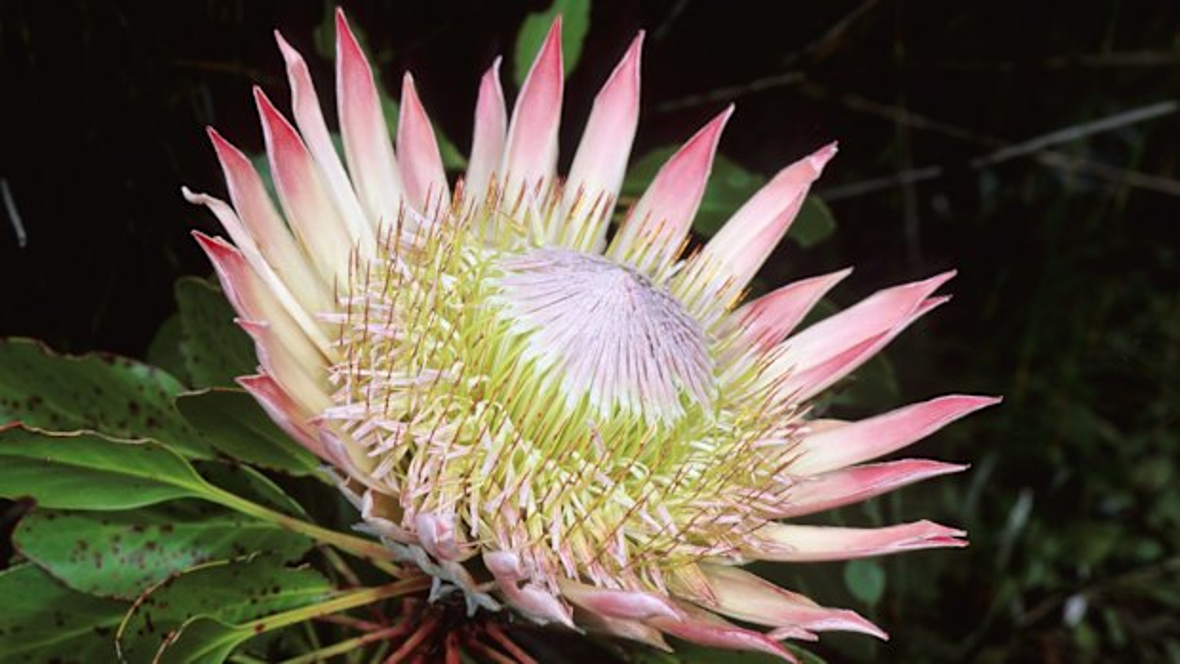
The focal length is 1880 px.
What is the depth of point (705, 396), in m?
0.417
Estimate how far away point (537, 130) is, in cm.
42.3
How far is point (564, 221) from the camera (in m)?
0.440
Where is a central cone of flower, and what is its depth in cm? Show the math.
Position in the image: (606, 333)
Endpoints: (501, 263), (710, 400)
Span in pixels = √((710 - 501)² + (400 - 263)²) = 250 px
True span ≈ 5.4 cm
Distance from the camera = focal length · true span / span in pixels = 1880 · 5.4 / 250 = 40.6 cm
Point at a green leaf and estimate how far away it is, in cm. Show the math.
Position in the image: (143, 545)
Endpoints: (18, 548), (307, 537)
Span in pixels = √((307 - 18)² + (548 - 537)²) = 289 px
True span ≈ 5.9 cm
Distance from the camera = focal length · true span / span in pixels = 1880 · 5.9 / 289 = 38.4 cm
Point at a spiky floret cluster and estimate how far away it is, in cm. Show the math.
Position in the image: (558, 406)
Endpoints: (345, 307), (783, 501)
Span in pixels = √((783 - 345)² + (501 - 307)²) = 479 px
True span ≈ 10.2 cm
Distance from the camera = focal length · true span / span in pixels = 1880 · 10.2 / 479 = 40.0 cm
